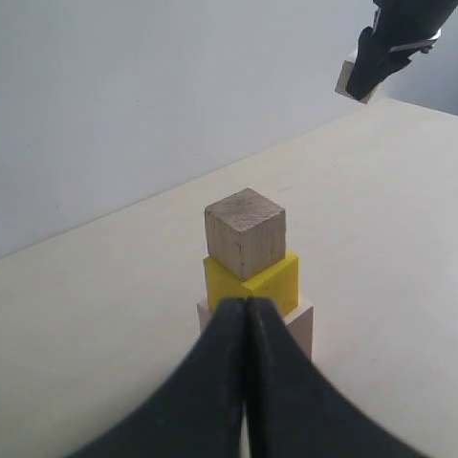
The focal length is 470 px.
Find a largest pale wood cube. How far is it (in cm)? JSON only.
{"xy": [245, 223], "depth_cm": 36.7}
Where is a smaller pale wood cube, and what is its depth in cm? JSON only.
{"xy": [300, 319], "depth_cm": 43.7}
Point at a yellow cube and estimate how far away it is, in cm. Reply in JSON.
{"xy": [275, 283], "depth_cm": 39.7}
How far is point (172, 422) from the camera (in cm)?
6.6
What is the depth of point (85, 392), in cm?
47.0
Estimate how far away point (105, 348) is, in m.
0.516
